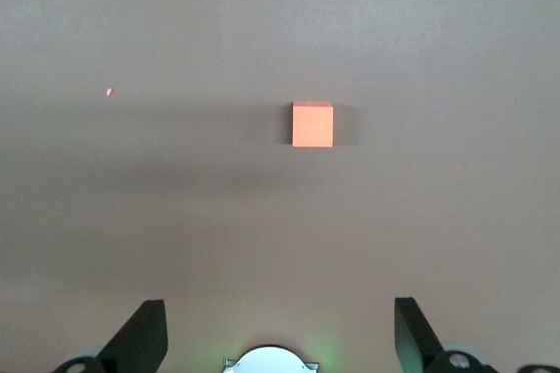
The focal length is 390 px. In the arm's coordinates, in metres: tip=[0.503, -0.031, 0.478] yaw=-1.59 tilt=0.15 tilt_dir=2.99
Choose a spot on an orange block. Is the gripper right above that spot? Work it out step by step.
Orange block: at (311, 115)
Where the gripper would land: (302, 127)
Gap right in the image ≈ 0.015 m
Gap up in the image ≈ 0.017 m
Image right, in the arm's axes = (cos(yaw), sin(yaw)) = (cos(-1.59), sin(-1.59)) = (-0.019, -1.000)
Image up, in the arm's axes = (-sin(yaw), cos(yaw)) = (1.000, -0.019)
Move = gap right × image right + gap up × image up = 0.015 × (-0.019, -1.000) + 0.017 × (1.000, -0.019) = (0.017, -0.015) m
New position = tip + move = (0.503, -0.031) + (0.017, -0.015) = (0.520, -0.046) m
Length of the move = √(0.017² + (-0.015)²) = 0.023 m
Lined up (within 0.02 m)? 0.023 ≥ 0.02, so no
